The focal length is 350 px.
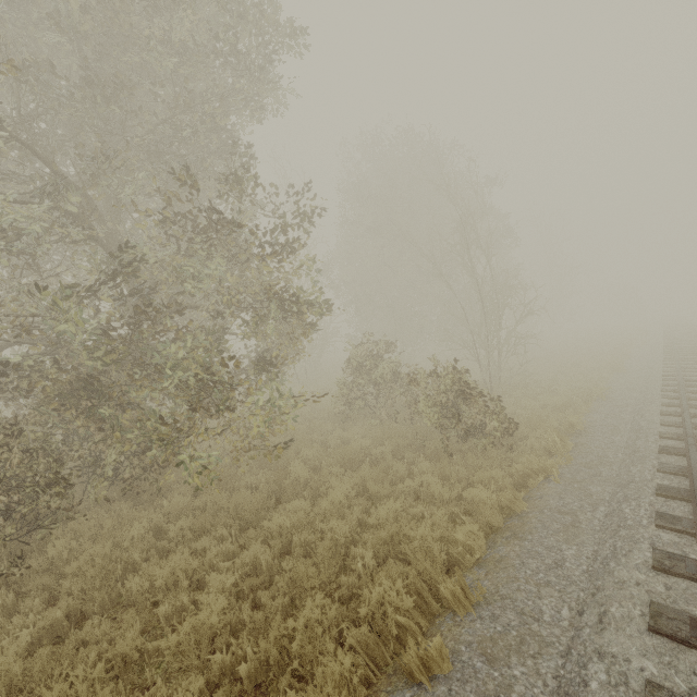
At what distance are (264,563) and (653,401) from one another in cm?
1165

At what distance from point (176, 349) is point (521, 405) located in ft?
36.5

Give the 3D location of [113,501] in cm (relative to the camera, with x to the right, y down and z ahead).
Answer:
(-525, 342, 780)

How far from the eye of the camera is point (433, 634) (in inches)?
150

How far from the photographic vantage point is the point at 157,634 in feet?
14.8

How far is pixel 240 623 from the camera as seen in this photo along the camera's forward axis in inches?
174

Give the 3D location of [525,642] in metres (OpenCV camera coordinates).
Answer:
(1.73, 2.87, 3.41)

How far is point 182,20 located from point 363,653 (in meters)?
11.0

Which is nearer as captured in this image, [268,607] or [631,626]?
[631,626]

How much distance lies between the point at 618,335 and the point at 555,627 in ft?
112

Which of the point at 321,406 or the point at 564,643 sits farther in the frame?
the point at 321,406

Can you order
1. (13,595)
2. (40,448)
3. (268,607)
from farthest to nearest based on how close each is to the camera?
(40,448)
(13,595)
(268,607)

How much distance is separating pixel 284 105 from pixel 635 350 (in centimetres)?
2498

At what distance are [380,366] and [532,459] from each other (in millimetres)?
5388

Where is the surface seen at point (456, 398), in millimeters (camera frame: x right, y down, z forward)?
(2769, 1266, 8906)

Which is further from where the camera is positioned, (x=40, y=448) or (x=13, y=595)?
(x=40, y=448)

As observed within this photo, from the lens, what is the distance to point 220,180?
788cm

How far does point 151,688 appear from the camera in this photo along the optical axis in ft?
11.6

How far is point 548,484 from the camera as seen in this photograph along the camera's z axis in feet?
21.6

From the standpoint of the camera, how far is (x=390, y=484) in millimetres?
7797

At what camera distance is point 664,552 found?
4.15 meters

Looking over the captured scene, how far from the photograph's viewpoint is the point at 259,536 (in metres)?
5.99

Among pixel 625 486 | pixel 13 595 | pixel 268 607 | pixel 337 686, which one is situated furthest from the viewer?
pixel 625 486
